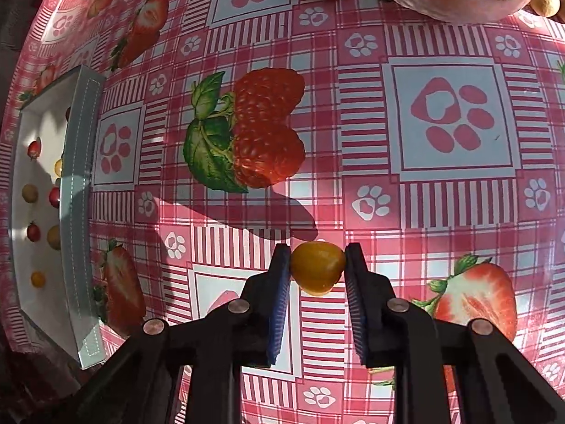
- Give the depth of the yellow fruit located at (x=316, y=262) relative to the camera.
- approximately 0.114 meters
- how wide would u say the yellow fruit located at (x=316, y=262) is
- approximately 0.023 meters
